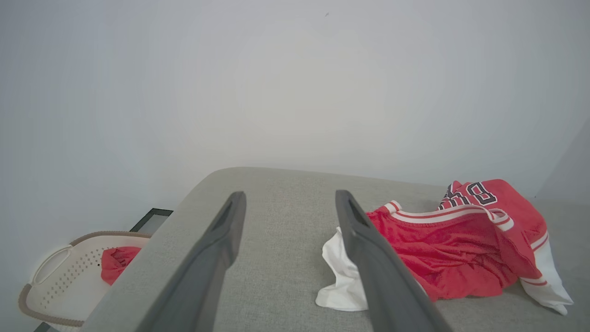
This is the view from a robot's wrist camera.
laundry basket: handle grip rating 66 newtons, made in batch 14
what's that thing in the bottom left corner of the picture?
a light-colored laundry basket
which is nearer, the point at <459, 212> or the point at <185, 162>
the point at <459, 212>
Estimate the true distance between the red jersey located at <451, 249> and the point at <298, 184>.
approximately 0.278 metres
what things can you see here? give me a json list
["red and white sports clothing", "laundry basket", "red cloth in the basket", "gray padded surface", "gripper fingers", "plain wall", "dark-edged object behind the basket"]
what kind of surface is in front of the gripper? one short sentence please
it's a flat gray surface that looks covered in fabric, up against a plain pale wall.
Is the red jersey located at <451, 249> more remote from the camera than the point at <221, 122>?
no
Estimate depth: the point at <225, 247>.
approximately 0.074 metres
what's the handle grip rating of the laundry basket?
the laundry basket's handle grip rating is 66 newtons.
